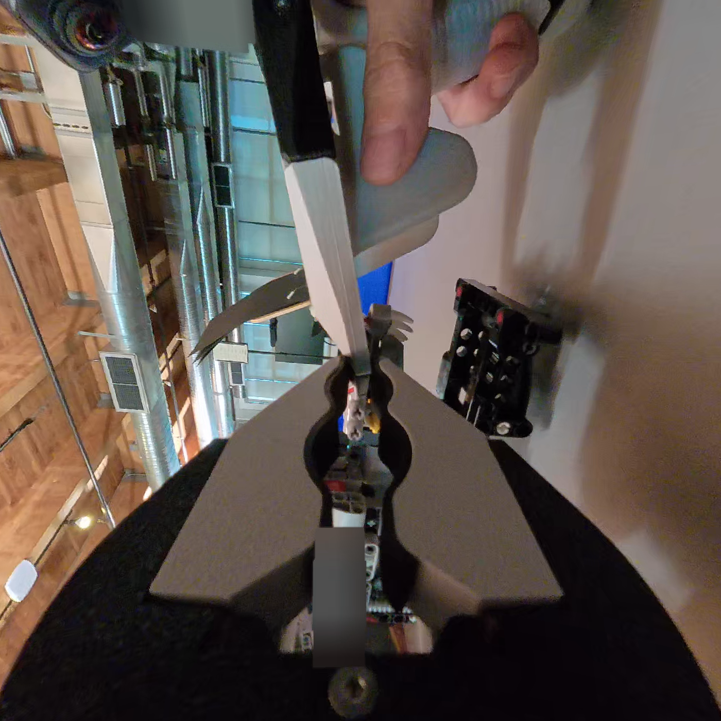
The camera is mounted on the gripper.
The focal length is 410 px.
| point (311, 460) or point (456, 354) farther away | point (456, 354) |
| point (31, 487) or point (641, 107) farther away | point (31, 487) |
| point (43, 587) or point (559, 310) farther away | point (43, 587) |
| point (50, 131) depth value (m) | 3.694 |
